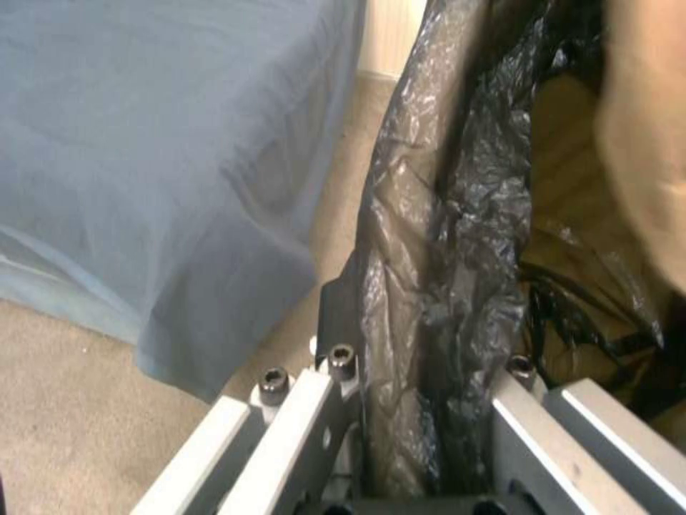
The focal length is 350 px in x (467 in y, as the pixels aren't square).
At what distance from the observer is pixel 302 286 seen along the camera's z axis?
1.469ft

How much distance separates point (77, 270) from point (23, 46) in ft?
0.784

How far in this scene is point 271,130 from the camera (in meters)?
0.390

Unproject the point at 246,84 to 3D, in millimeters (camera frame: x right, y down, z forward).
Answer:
(-106, -147, 387)

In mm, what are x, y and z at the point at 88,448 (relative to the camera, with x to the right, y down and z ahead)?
(-355, 195, 490)

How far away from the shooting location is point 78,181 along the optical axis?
311 mm

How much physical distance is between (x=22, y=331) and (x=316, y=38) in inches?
23.79

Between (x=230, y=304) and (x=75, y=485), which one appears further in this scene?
(x=75, y=485)

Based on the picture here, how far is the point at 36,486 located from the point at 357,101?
2.905ft

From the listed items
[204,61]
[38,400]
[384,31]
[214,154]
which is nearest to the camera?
[214,154]

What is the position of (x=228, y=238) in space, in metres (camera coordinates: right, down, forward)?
(-0.105, -0.017, 0.326)

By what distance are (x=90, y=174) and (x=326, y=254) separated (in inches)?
16.80

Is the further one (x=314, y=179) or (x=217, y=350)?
(x=314, y=179)

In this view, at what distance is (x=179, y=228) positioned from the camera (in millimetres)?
301

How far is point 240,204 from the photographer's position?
0.336 meters

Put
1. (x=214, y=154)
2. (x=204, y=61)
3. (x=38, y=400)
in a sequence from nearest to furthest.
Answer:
1. (x=214, y=154)
2. (x=204, y=61)
3. (x=38, y=400)

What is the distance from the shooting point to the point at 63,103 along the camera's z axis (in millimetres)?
352

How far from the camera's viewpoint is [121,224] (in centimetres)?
31.0

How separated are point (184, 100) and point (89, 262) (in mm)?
150

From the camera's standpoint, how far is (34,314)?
0.601m

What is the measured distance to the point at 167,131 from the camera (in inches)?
13.12

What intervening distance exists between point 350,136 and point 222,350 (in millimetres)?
623

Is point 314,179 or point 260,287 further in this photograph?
point 314,179
